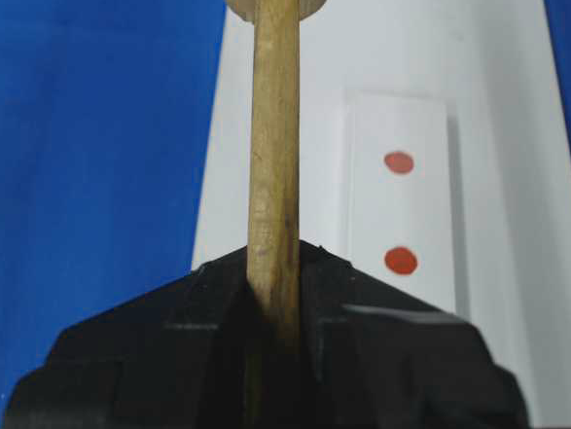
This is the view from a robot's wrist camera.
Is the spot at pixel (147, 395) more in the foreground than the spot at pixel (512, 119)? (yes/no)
Yes
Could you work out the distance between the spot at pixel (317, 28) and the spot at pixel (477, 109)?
Approximately 11.9 centimetres.
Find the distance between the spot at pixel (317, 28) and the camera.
About 43.1 centimetres from the camera.
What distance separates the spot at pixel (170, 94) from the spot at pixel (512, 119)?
Close to 21.6 centimetres.
